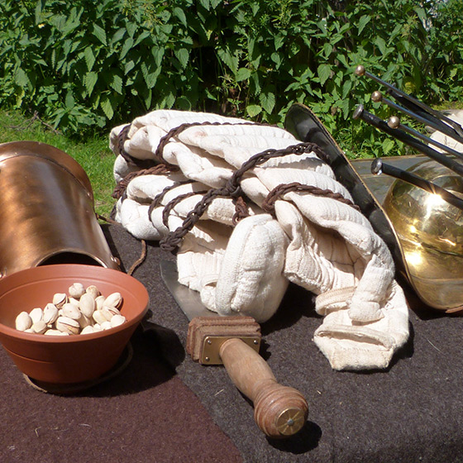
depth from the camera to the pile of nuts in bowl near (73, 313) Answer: Somewhere near 91.0 cm.
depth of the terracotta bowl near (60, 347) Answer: Somewhere near 86.2 cm.
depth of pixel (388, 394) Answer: Somewhere near 94.3 cm.
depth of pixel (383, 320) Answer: Somewhere near 100.6 cm.
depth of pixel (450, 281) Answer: Somewhere near 109.7 cm.
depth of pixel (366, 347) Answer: Somewhere near 98.1 cm.
